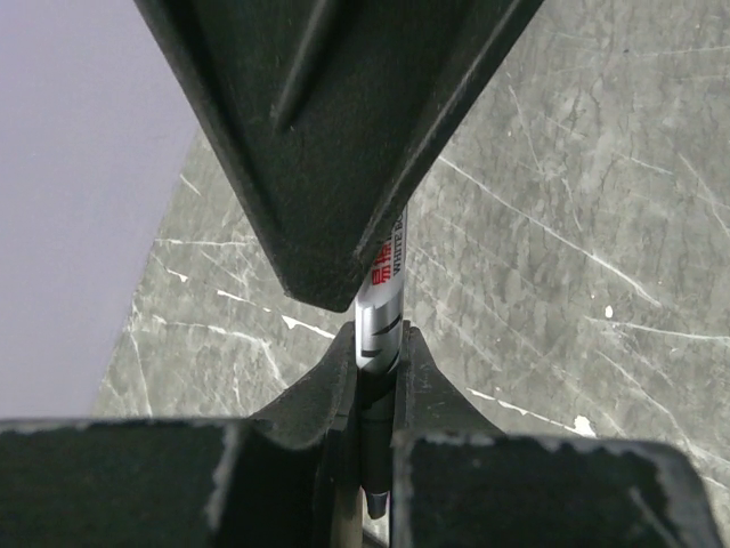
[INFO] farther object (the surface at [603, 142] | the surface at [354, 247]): The surface at [603, 142]
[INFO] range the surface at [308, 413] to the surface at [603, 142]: 35.8 centimetres
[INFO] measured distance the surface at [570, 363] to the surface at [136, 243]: 56.2 centimetres
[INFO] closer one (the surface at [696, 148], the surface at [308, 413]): The surface at [308, 413]
